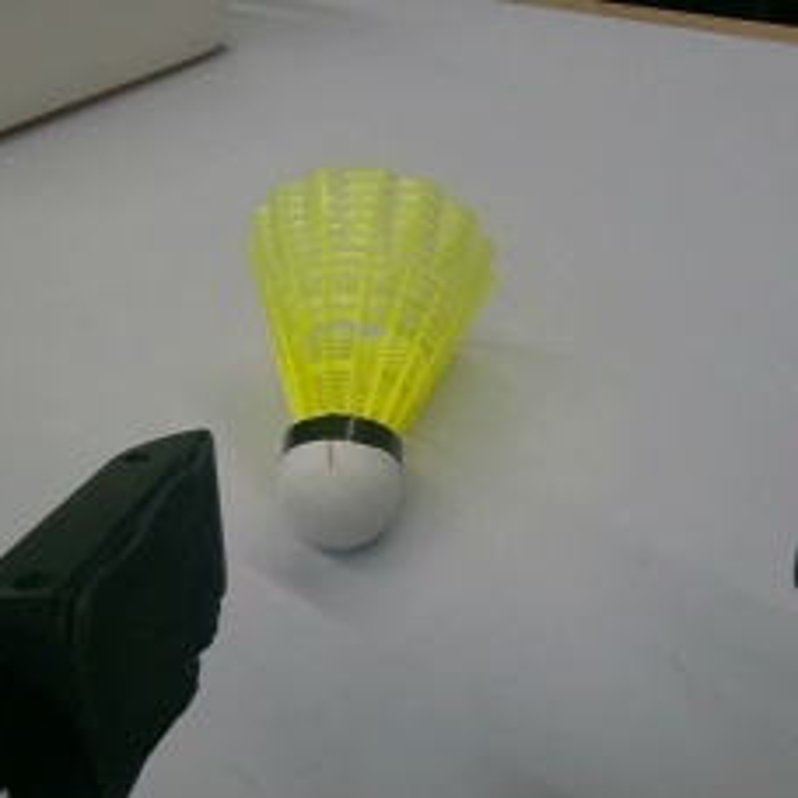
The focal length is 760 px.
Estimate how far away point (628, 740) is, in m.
0.14
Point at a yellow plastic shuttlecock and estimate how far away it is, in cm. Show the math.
Location: (369, 250)
Endpoints: (371, 169), (371, 537)
Span in pixels = 537 - 169 = 368 px
Actual span ≈ 8.4 cm
Distance from the camera = focal length * actual span / span in pixels = 760 * 8.4 / 368 = 17.3 cm
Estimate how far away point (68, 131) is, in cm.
35.9
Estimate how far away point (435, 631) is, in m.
0.15
